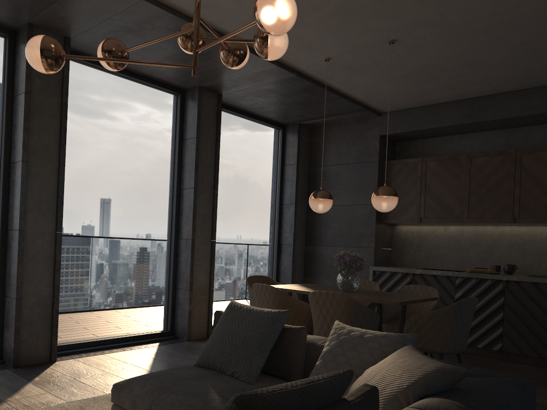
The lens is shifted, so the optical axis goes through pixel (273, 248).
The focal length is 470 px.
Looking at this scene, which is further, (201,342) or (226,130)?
(226,130)

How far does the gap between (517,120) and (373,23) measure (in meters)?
2.57

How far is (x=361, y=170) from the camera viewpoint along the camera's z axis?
664 centimetres

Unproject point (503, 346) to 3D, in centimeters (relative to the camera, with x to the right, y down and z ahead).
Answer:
(258, 110, 529)

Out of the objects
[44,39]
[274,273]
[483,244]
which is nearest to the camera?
[44,39]

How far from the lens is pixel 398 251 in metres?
6.77

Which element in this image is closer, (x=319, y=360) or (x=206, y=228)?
(x=319, y=360)

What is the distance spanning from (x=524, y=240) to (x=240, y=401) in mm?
5521

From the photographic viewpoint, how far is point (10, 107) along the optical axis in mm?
4245

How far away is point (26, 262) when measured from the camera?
4.18 m

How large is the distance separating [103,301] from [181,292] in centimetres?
93

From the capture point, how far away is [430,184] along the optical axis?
6129 millimetres

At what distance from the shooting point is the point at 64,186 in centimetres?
438

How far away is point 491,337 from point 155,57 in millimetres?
4748

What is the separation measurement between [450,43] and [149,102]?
10.6 ft

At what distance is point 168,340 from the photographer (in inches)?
219

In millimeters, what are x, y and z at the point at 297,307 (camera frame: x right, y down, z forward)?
(205, 503, 3986)

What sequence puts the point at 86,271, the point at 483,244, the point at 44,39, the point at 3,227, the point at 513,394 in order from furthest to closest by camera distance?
1. the point at 483,244
2. the point at 86,271
3. the point at 3,227
4. the point at 44,39
5. the point at 513,394

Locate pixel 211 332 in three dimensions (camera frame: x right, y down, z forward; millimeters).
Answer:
(-768, 1039, 5823)

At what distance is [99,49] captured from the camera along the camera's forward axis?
2884 mm

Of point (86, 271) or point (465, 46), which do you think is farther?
point (86, 271)

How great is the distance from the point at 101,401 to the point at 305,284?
2.46 meters

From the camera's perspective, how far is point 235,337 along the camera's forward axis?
112 inches
